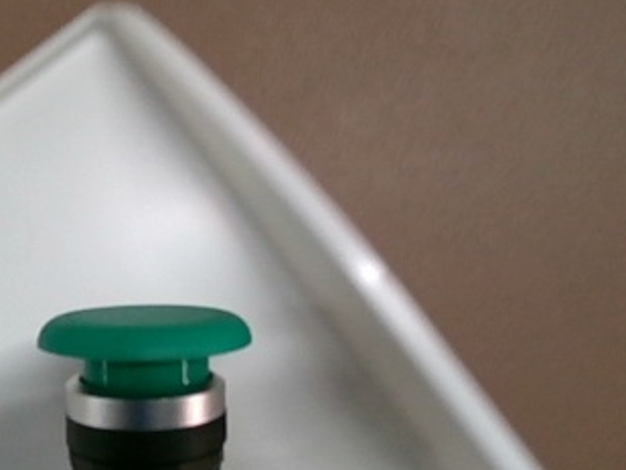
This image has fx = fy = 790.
Question: Tell me the distance from the viewpoint to the surface at 195,272. Give it in cm.
Answer: 20.6 centimetres

Question: Along the viewing direction, how far away is the surface at 375,130? Give it in cm.
Answer: 26.8 centimetres

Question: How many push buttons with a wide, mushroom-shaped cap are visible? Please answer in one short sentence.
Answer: There is one such push button visible.

Question: depth check: the green-capped button at 144,406 vs the surface at 27,157, which is farther
Answer: the surface at 27,157

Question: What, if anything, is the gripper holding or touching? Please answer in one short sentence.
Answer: No gripper is visible in the photo, so it cannot be determined whether it is holding or touching anything.

Question: From the camera's point of view, is the surface at 33,392 or the surface at 537,167 farther away?
Answer: the surface at 537,167

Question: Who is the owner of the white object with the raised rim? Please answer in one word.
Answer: Unknown

